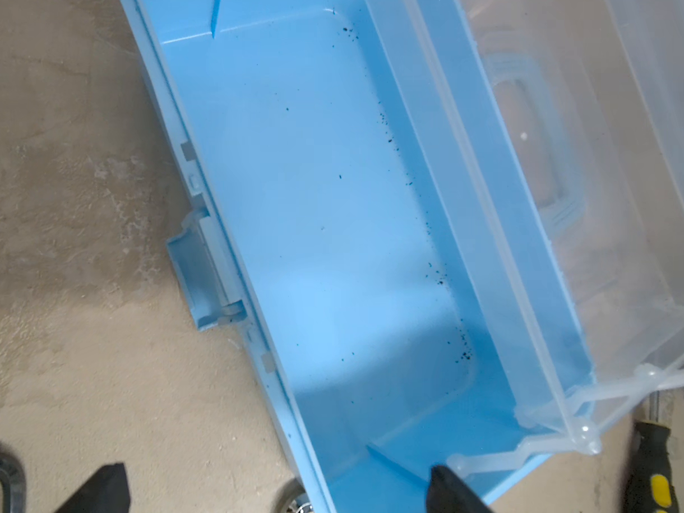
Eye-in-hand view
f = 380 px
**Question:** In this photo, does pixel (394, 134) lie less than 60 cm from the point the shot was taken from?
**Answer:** yes

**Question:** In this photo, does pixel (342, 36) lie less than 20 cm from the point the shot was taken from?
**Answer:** no

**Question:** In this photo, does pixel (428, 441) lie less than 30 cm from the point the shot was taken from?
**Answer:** yes

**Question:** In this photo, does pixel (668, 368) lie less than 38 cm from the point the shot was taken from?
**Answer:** yes

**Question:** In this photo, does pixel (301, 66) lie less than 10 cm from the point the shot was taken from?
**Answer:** no

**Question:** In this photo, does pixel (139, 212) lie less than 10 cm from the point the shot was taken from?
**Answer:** no

